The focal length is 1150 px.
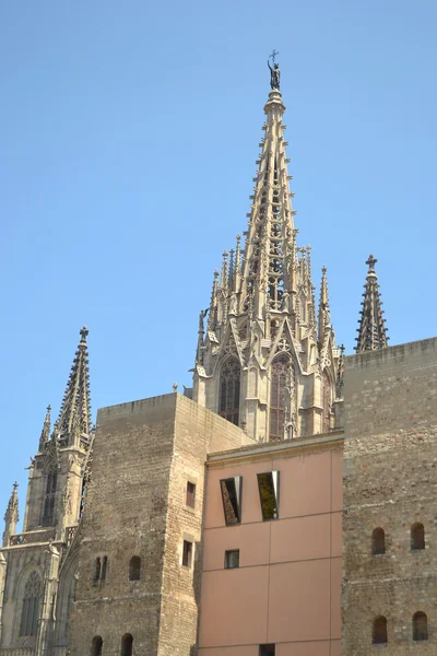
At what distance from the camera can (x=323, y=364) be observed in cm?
7069

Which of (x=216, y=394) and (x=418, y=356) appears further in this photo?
(x=216, y=394)

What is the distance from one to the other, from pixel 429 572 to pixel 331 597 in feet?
15.3

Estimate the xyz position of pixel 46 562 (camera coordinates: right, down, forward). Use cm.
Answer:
(-1019, 1388, 6794)

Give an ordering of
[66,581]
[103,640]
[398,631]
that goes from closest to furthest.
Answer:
[398,631], [103,640], [66,581]

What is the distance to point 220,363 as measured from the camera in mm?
70625

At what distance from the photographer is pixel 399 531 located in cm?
3378

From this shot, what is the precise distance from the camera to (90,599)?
39562mm

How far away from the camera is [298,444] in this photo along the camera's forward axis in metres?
39.3

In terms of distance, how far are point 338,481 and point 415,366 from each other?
5025 millimetres

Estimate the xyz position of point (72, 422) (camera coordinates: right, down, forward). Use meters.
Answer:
(-9.57, 6.20, 75.25)

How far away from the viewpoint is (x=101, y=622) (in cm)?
3884

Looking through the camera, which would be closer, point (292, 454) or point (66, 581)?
point (292, 454)

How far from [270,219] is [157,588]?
43560 millimetres

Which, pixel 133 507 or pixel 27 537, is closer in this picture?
pixel 133 507

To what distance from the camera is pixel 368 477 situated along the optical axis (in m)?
35.0

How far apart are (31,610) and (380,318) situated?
1147 inches

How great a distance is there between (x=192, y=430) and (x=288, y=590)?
679 cm

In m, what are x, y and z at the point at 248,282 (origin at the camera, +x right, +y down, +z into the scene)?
(1.96, -2.96, 74.81)

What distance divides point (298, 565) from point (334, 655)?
10.5ft

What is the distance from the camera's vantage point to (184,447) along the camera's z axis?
4022 cm

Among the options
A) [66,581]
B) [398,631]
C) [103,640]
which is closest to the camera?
[398,631]

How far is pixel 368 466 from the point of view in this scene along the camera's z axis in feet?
115
